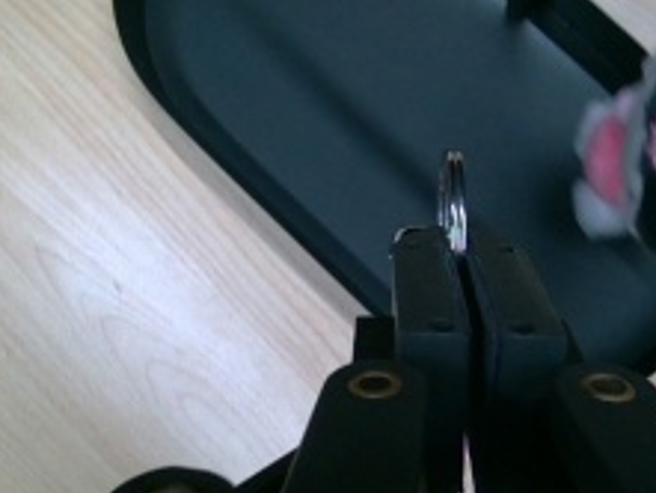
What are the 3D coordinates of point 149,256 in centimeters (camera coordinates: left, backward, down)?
(8.1, -30.9, 0.5)

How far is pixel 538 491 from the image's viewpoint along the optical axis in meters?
0.08

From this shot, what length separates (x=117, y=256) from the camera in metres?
0.31

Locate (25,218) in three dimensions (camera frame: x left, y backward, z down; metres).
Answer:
(0.141, -0.320, -0.013)

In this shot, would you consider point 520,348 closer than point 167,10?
Yes

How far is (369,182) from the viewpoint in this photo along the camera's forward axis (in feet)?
0.96

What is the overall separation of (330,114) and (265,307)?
0.09 m

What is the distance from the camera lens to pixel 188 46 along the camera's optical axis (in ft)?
1.02

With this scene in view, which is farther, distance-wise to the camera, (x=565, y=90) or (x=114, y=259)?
(x=114, y=259)

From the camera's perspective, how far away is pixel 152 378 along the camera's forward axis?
30.5 centimetres

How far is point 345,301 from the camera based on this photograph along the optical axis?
0.29 meters

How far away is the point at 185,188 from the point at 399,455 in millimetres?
261

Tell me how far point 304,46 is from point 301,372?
149 millimetres

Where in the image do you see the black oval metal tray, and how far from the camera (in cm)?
(277, 69), 30.2 cm

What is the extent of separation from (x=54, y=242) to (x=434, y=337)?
27.7cm

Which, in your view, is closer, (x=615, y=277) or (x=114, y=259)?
(x=615, y=277)

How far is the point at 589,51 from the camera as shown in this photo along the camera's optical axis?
0.28 metres

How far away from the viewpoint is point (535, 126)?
28.1 centimetres

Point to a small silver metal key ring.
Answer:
(455,203)
